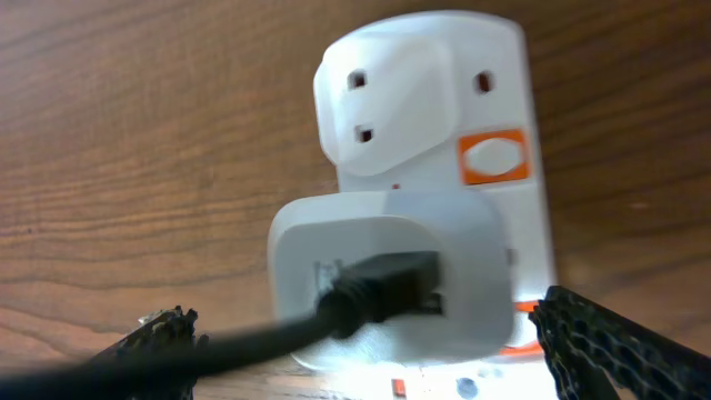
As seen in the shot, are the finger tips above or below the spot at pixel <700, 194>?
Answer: below
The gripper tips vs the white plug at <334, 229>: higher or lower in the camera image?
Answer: lower
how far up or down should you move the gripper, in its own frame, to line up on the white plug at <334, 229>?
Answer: 0.025m up
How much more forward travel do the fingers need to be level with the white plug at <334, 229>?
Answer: 0.010m
